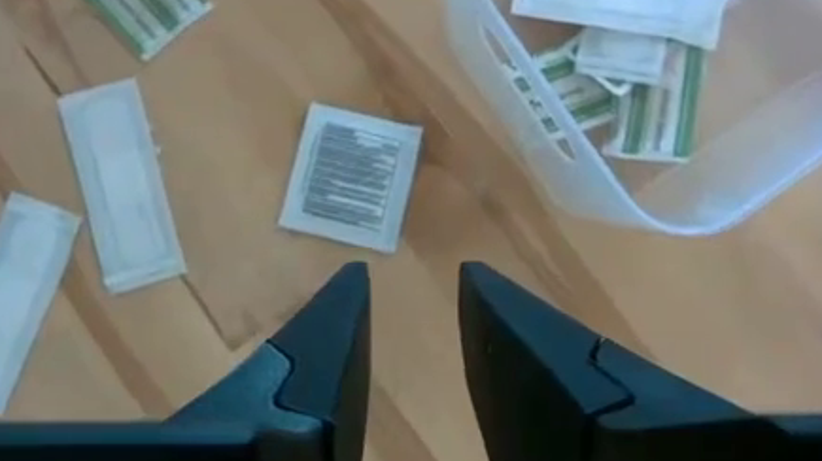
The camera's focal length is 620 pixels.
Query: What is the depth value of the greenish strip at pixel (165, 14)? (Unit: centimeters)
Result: 27.6 centimeters
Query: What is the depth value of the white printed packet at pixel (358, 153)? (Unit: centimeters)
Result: 26.8 centimeters
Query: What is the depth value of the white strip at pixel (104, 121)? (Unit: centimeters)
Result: 26.9 centimeters
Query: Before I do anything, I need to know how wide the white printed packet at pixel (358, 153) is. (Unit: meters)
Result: 0.051 meters
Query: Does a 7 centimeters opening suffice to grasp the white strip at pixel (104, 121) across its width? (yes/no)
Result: yes
